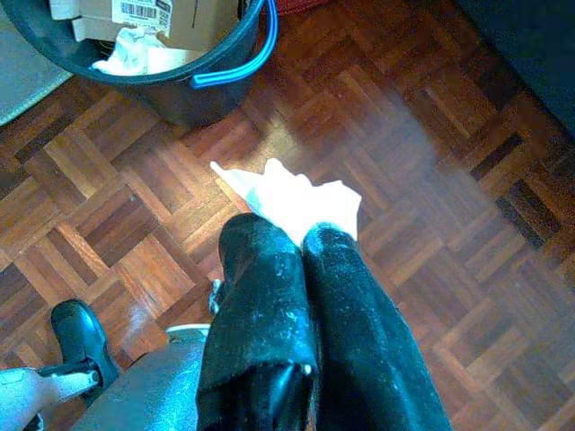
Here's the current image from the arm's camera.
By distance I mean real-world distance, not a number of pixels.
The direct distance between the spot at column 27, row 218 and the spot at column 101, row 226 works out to 137 millimeters.
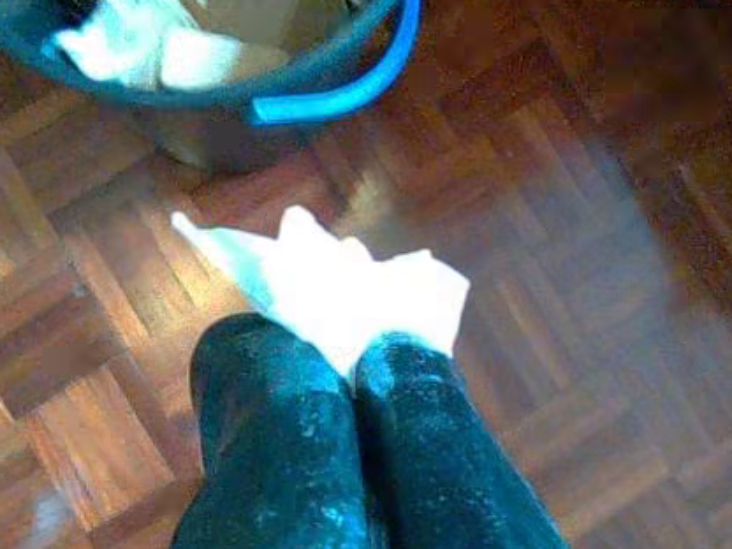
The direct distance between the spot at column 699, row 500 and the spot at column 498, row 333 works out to 258 millimeters.
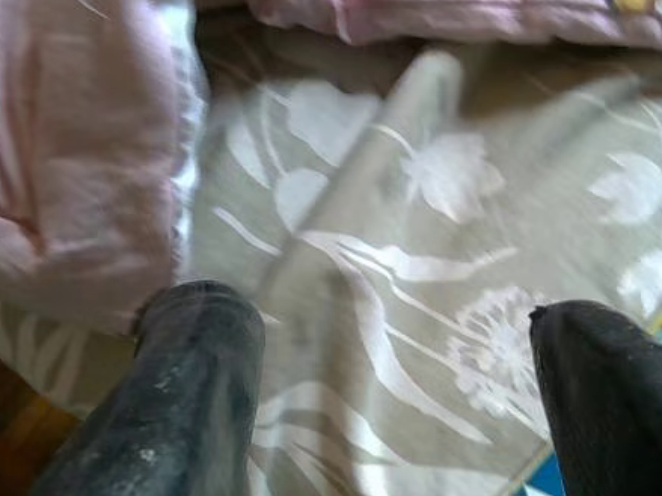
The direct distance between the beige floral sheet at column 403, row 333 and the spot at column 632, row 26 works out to 172 millimeters.
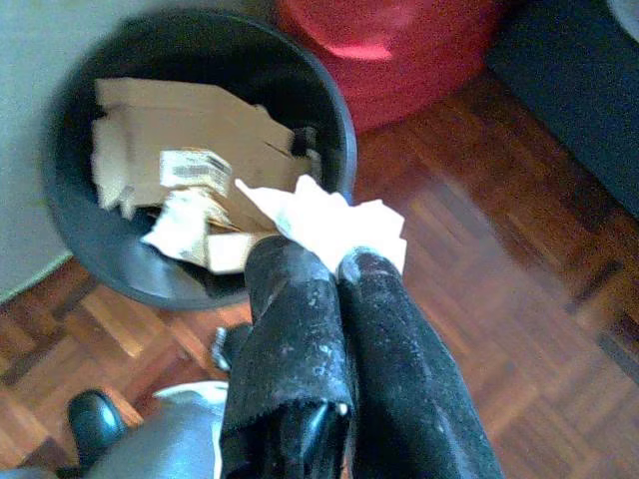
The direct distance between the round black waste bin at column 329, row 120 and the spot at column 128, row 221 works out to 258 millimeters.
